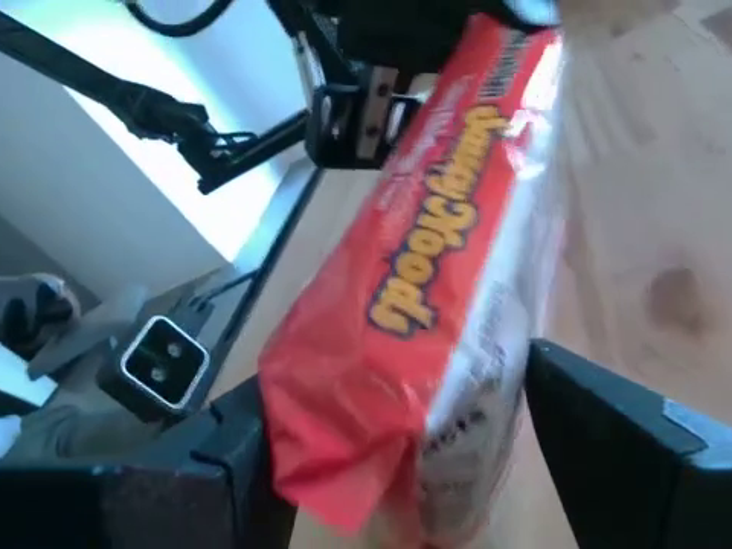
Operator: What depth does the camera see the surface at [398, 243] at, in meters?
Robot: 0.085 m
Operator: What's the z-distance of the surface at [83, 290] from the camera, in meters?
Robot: 2.912 m
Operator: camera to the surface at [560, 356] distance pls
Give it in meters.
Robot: 0.092 m
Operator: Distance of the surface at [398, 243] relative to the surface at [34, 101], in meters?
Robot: 2.598 m
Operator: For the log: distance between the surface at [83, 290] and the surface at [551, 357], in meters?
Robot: 3.288 m
